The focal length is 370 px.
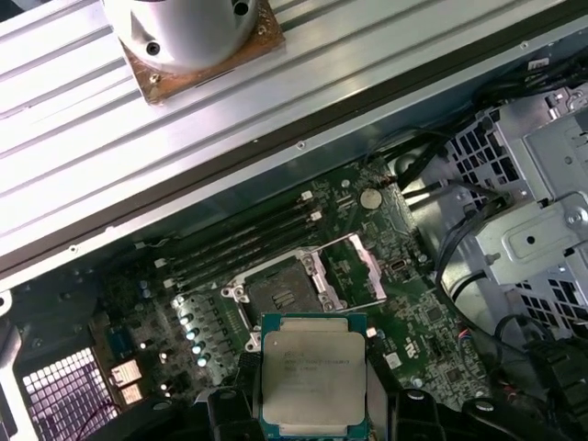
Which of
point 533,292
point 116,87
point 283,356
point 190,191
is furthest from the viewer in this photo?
point 116,87

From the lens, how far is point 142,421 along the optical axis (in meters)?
0.096

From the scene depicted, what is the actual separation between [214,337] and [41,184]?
0.799 feet

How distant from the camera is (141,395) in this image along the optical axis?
0.313 metres

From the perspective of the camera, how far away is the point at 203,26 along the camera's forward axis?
321 mm

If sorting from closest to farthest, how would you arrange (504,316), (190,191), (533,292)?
(190,191) → (533,292) → (504,316)

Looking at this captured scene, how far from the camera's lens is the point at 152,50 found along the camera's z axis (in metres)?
0.349

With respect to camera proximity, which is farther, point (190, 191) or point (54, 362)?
point (54, 362)

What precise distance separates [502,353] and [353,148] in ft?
0.756

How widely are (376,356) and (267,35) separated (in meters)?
0.337

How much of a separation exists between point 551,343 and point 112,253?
352 millimetres

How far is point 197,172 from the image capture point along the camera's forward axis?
20.0cm

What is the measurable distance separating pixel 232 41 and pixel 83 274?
252 millimetres

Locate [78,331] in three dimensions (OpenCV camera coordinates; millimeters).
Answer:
(-165, 82, 278)

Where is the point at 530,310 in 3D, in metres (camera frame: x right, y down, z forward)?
(0.225, 0.082, 0.340)

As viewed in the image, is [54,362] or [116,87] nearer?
[54,362]

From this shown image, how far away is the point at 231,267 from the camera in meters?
0.344

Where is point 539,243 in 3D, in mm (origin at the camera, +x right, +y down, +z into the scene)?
(179, 14, 261)

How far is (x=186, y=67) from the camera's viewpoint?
0.360 metres

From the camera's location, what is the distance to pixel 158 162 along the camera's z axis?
377 mm

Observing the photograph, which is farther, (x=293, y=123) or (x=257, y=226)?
(x=257, y=226)

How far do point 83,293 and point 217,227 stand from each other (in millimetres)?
123

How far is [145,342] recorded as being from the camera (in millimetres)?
337
